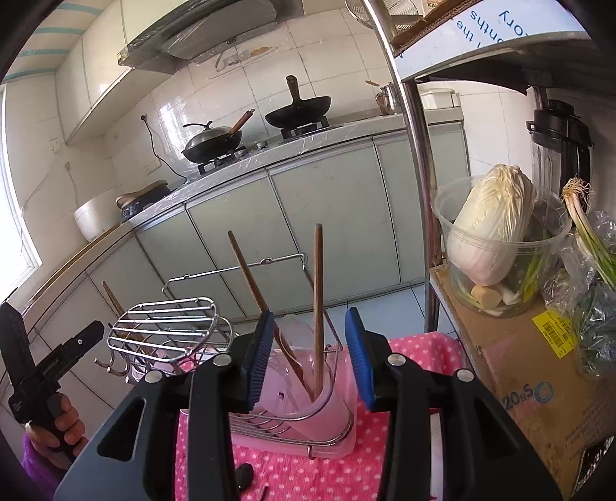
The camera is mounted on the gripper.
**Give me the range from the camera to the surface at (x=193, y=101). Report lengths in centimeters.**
That's 112.2 centimeters.

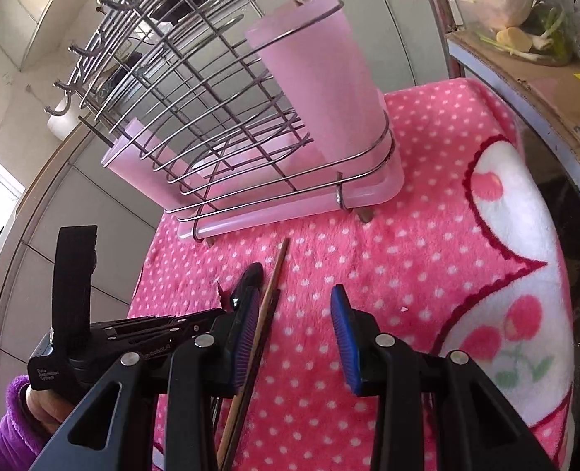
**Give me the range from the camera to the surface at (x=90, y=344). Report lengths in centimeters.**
That's 10.9 centimeters.

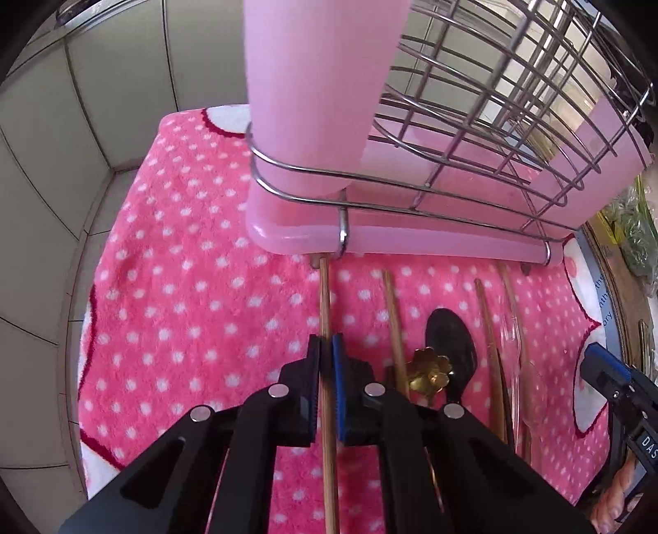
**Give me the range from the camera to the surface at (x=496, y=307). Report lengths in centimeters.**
That's 15.9 centimeters.

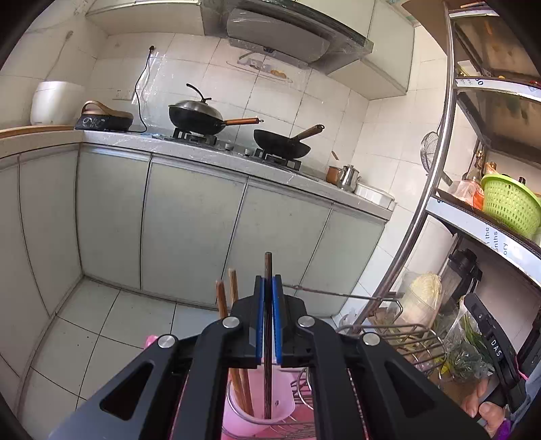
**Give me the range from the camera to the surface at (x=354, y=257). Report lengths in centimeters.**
That's 105.3 centimeters.

